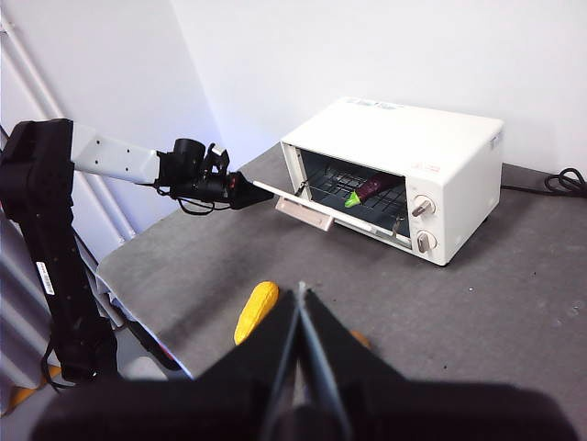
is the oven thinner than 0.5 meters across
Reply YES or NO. YES.
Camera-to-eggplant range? The eggplant lies at roughly 0.739 meters from the camera.
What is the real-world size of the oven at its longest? The longest measurement of the oven is around 0.416 meters.
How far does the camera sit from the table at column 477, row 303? The table is at a depth of 0.674 meters.
